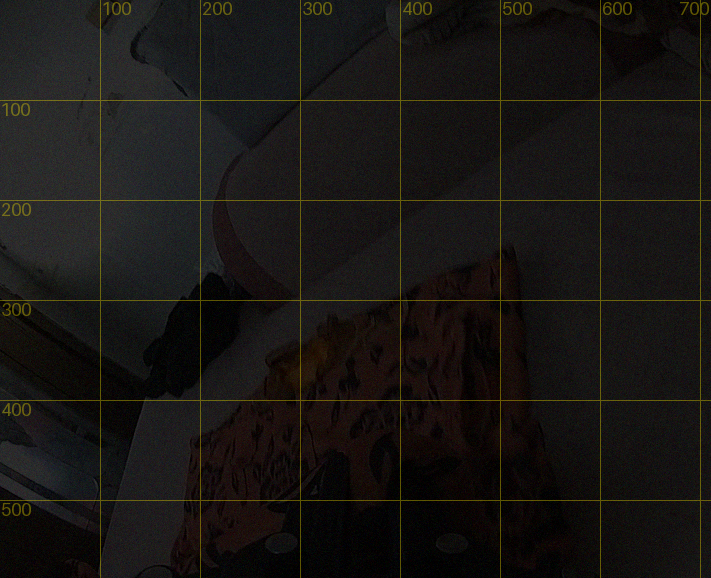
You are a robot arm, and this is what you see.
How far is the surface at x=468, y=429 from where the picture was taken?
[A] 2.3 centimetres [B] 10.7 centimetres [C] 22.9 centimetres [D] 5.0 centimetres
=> C
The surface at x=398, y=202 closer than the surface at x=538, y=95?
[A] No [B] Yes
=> A
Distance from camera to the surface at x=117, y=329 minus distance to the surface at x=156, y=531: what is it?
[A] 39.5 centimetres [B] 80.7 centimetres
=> B
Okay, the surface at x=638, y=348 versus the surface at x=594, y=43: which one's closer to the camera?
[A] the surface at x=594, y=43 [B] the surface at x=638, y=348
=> B
